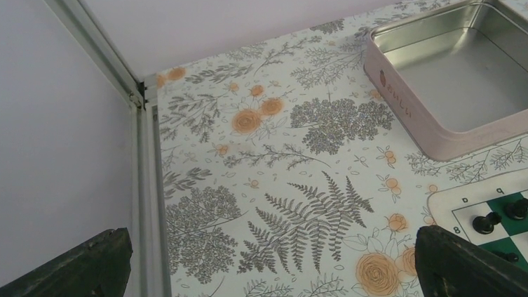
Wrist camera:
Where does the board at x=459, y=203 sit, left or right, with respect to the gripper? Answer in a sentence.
Relative to my fingers, the board at x=459, y=203 is on my right.

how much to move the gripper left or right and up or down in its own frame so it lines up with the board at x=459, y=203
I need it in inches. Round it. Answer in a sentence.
To center the board at x=459, y=203 on the tool axis, the gripper moves 8 inches to the right and 5 inches down.

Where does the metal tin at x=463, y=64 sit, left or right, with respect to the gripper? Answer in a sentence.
Relative to my fingers, the metal tin at x=463, y=64 is on my right.

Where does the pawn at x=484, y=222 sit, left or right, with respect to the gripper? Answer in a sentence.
Relative to my fingers, the pawn at x=484, y=222 is on my right.

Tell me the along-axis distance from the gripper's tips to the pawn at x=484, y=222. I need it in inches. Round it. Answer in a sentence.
The pawn at x=484, y=222 lies ahead of the gripper tips, along the gripper axis, by 6 inches.

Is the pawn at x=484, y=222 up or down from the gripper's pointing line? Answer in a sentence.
To aim directly at the pawn at x=484, y=222, the end effector must shift, in its own frame, down.

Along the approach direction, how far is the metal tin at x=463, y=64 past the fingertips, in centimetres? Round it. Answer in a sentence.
The along-axis distance from the fingertips to the metal tin at x=463, y=64 works out to 35 centimetres.

